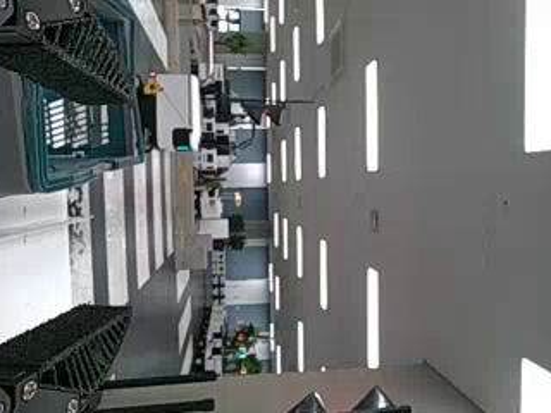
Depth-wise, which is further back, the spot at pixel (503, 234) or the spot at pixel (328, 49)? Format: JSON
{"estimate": "spot at pixel (328, 49)"}
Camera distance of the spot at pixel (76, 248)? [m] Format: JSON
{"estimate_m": 2.44}
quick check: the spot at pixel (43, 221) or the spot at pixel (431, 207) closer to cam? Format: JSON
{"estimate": "spot at pixel (43, 221)"}
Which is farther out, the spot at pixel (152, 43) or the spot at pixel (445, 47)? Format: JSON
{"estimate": "spot at pixel (152, 43)"}
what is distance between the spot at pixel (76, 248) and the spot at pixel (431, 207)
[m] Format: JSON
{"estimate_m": 2.73}
